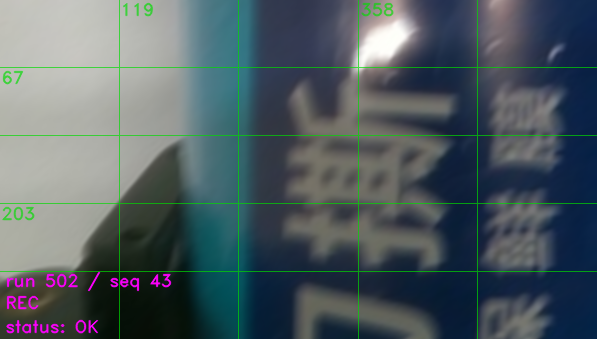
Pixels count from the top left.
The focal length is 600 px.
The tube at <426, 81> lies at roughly 5.7 cm from the camera.
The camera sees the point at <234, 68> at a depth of 6.5 cm.
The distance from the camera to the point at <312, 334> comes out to 6.4 cm.
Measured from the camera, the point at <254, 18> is 6.2 cm away.
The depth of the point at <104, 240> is 7.3 cm.
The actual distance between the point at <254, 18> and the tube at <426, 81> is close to 1.9 cm.
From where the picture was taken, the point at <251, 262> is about 6.7 cm away.
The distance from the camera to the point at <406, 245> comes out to 6.0 cm.
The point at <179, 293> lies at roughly 7.7 cm from the camera.
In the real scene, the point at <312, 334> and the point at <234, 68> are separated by 2.9 cm, point to point.
